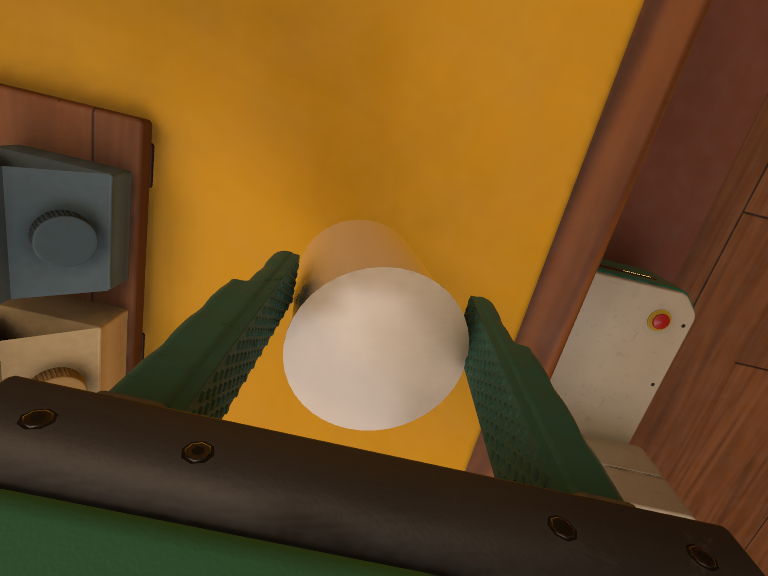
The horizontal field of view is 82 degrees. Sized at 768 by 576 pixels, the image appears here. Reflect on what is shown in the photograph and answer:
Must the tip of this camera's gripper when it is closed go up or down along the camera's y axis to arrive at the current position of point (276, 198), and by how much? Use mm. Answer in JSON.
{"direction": "up", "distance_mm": 66}

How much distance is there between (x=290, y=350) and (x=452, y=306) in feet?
0.217

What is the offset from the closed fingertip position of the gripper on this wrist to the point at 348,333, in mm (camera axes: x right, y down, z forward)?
(-12, 13, -34)

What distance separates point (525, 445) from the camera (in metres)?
0.114

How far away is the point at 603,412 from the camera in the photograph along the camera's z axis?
3.249 feet

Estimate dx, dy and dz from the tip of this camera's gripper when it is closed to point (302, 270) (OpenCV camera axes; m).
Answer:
(-0.038, -0.013, 0.011)

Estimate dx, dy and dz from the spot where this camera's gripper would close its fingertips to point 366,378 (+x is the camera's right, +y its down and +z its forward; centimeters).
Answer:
(-0.6, 3.3, -2.4)

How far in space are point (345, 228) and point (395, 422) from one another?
0.328 ft

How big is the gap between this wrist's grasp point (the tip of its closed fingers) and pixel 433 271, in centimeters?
11.8

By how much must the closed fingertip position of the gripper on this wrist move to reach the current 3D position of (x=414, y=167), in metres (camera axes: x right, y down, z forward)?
(0.022, -0.085, 0.086)

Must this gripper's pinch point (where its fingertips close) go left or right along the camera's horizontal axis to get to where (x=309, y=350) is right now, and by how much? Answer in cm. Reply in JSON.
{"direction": "left", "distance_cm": 2.8}

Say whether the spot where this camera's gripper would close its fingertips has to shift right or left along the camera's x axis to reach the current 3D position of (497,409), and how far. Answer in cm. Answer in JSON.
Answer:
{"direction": "right", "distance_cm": 3.7}

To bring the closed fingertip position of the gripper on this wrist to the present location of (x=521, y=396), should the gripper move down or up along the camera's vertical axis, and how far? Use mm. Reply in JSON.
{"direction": "down", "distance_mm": 27}

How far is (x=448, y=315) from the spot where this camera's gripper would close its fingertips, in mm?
41

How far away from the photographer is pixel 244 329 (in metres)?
0.128

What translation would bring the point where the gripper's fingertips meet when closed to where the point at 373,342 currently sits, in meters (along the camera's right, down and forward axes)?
(-0.003, 0.017, -0.030)

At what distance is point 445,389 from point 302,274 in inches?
3.36

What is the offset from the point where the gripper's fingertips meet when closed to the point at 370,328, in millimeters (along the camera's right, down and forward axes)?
(-4, 11, -33)

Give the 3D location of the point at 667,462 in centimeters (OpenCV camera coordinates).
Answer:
(83.0, 51.1, 130.1)

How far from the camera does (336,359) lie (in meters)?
0.178
